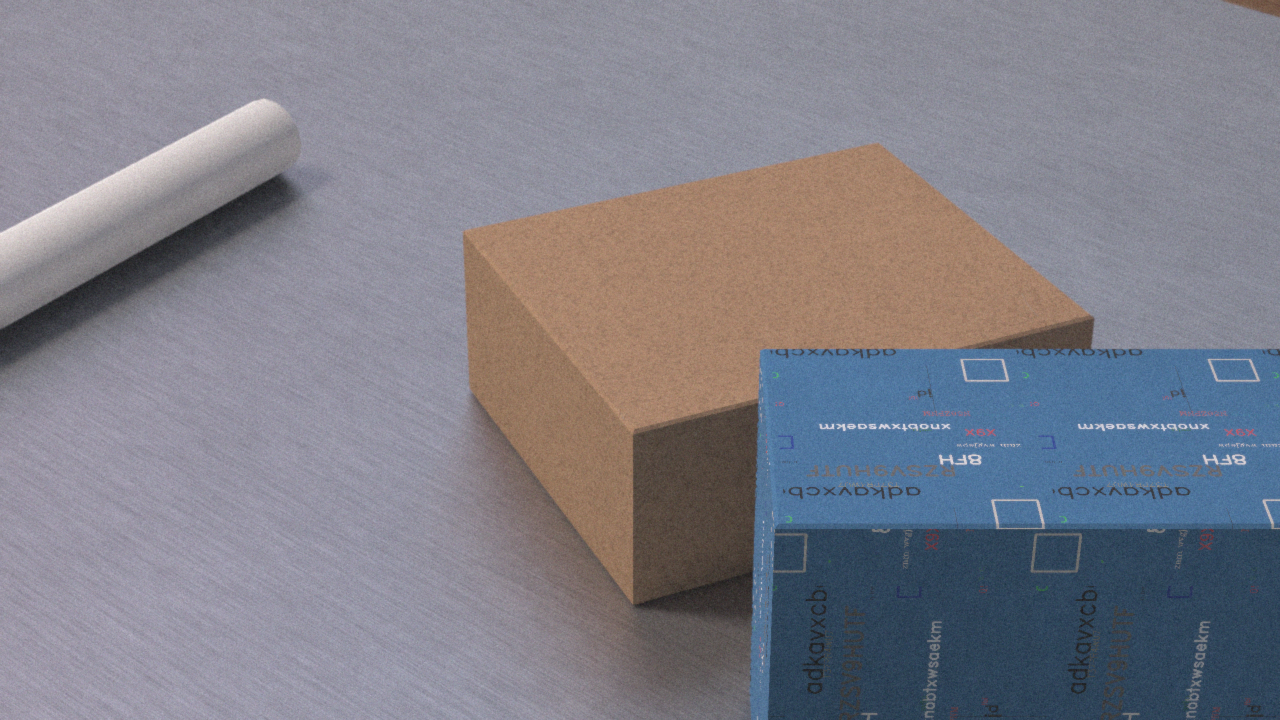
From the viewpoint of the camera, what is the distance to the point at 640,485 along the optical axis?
0.585 meters

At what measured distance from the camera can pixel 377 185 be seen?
2.625 feet

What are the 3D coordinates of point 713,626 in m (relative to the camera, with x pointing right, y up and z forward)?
(0.018, -0.066, 0.596)

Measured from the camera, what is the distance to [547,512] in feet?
2.094

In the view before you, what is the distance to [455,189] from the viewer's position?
798 mm

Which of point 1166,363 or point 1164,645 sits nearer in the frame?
point 1164,645

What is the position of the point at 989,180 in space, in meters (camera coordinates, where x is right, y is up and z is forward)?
(0.117, 0.060, 0.803)

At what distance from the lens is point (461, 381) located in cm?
69.5

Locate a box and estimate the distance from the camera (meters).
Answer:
(684, 320), 0.620 meters

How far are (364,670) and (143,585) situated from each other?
0.069m

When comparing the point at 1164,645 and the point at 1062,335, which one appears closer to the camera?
the point at 1164,645

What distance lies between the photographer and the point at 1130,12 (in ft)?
3.031

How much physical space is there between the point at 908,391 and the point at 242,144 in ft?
1.102

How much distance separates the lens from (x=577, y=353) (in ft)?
1.990

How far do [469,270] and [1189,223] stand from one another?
0.825 ft

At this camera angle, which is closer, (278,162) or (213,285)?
(213,285)

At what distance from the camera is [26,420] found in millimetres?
677

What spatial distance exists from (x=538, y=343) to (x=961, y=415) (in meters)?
0.157
